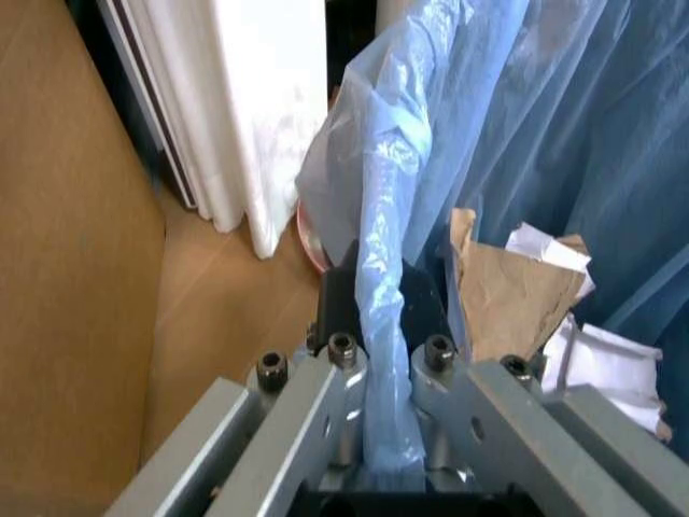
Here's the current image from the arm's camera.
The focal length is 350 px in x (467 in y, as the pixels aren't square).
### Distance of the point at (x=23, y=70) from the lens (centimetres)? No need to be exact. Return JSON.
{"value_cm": 29}

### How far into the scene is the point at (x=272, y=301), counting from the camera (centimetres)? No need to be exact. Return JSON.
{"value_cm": 52}

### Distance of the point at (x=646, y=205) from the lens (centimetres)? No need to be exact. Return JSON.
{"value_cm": 18}

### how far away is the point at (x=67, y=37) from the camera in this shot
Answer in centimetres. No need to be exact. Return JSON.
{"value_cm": 35}

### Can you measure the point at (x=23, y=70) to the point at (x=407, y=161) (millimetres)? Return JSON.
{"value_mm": 356}

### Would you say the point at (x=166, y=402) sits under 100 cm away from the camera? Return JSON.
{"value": true}

